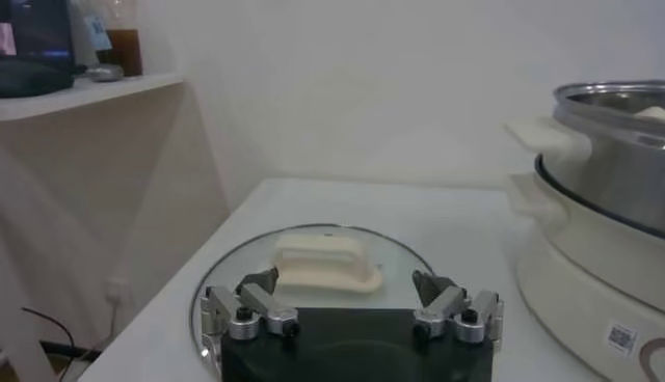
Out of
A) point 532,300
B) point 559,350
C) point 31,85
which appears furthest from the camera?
point 31,85

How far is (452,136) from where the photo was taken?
2.063 feet

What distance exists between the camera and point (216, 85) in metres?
0.679

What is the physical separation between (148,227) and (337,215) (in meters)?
0.559

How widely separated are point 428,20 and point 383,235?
364 millimetres

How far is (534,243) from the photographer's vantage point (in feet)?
1.202

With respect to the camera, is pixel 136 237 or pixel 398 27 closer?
pixel 398 27

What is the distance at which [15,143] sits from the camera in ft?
2.739

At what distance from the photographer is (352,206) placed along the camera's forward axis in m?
0.597

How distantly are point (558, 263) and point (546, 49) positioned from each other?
0.397m

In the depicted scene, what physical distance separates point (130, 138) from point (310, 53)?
1.506ft

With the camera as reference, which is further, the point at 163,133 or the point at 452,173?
the point at 163,133

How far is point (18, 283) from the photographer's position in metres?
1.055

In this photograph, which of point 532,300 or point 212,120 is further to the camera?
point 212,120

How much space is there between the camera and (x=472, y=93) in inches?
23.41

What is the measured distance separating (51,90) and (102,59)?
14.5 cm

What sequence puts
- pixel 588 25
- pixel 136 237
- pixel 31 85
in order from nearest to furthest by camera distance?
pixel 31 85, pixel 588 25, pixel 136 237

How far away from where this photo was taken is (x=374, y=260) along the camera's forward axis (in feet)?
1.499

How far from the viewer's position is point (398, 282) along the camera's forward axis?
1.369 ft

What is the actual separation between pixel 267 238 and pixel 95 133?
0.558m

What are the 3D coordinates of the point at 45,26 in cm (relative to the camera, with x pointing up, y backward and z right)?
(30.9, -63.0, -53.8)

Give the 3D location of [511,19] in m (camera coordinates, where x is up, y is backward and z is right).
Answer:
(0.277, -0.541, 0.284)

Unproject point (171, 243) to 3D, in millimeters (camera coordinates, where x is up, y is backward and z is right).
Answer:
(-129, -865, -413)
